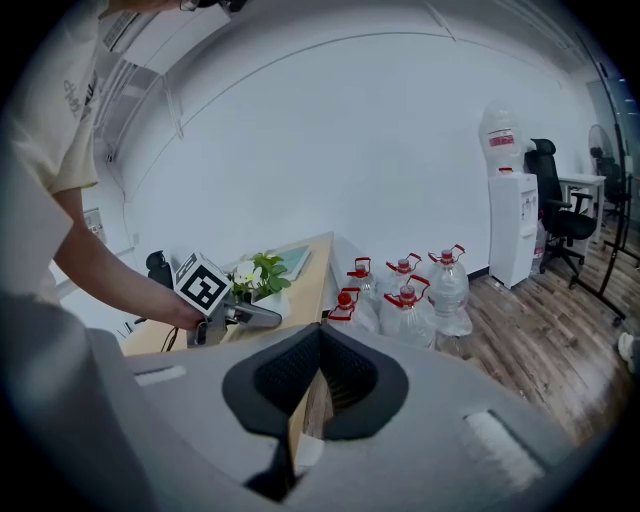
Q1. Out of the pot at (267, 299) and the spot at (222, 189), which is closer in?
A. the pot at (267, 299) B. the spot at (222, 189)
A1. A

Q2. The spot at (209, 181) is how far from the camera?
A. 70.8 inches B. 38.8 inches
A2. B

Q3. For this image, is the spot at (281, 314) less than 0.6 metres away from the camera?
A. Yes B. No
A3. A

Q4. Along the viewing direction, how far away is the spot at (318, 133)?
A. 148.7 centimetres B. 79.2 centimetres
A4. B

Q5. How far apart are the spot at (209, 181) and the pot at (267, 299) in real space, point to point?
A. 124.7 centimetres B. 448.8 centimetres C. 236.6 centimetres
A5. A

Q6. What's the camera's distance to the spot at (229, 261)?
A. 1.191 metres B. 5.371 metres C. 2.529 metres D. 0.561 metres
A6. A

